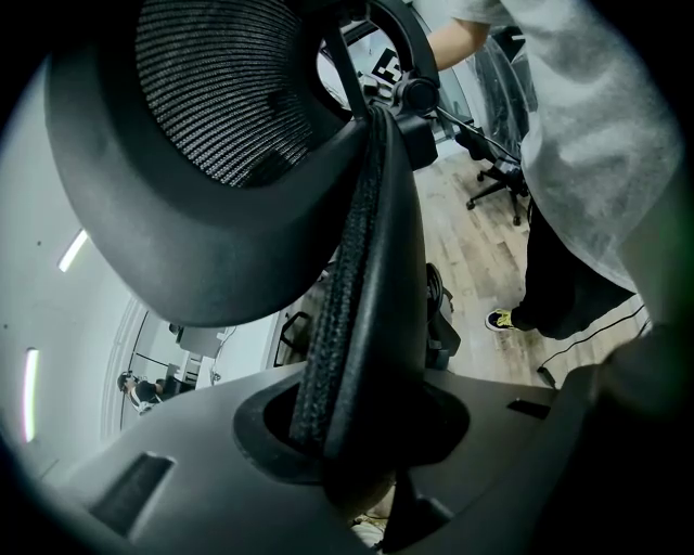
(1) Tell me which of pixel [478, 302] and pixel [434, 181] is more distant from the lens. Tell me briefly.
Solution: Pixel [434, 181] lies farther out.
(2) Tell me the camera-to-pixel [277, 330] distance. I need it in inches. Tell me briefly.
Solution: Approximately 24.5 inches.
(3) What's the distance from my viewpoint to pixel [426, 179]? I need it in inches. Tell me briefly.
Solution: About 60.6 inches.
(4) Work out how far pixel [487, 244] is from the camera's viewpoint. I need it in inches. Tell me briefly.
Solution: Estimated at 34.5 inches.
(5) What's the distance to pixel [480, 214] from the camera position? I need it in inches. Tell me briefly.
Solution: 38.6 inches or so.
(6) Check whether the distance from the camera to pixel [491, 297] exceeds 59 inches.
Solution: No
